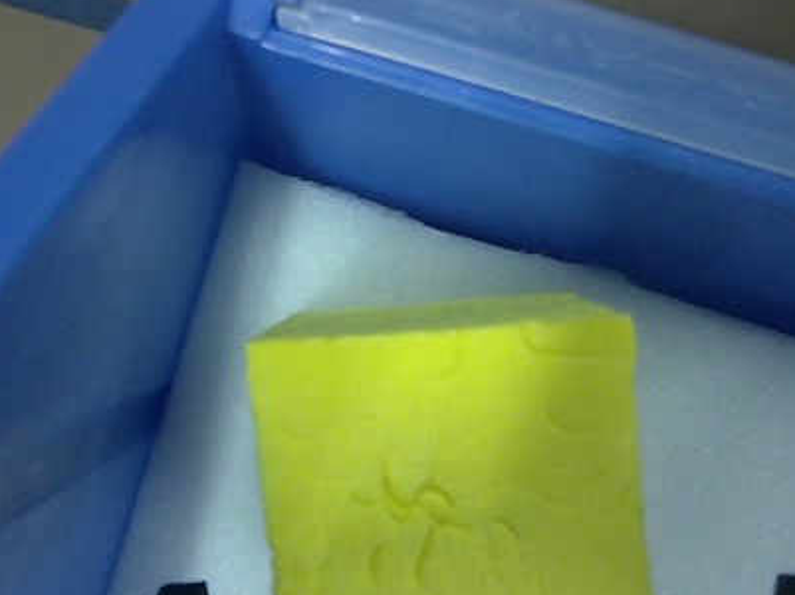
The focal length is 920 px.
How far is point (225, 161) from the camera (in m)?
0.178
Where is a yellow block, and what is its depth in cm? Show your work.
Pixel: (451, 467)
Edge pixels: (269, 526), (638, 492)
Span in the image = sqrt((638 - 269)^2 + (526 - 492)^2) = 371 px
Physical span ≈ 5.4 cm
Depth = focal length * physical span / span in the image = 920 * 5.4 / 371 = 13.4 cm
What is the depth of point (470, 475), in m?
0.135
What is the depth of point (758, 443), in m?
0.190
